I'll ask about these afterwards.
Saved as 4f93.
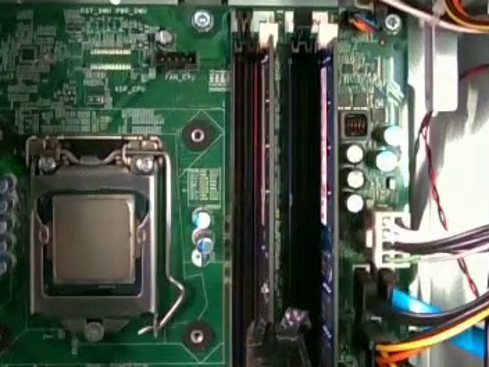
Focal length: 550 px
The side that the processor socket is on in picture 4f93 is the left.
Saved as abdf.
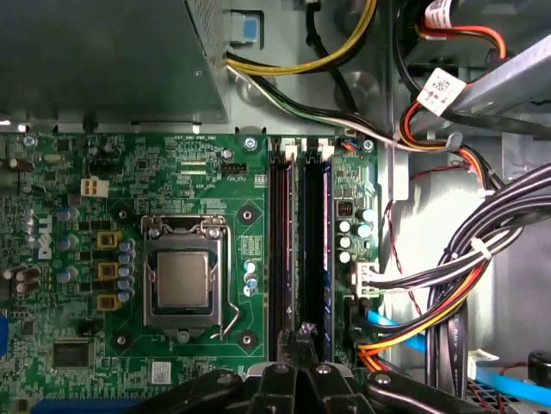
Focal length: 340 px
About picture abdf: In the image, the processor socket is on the left.
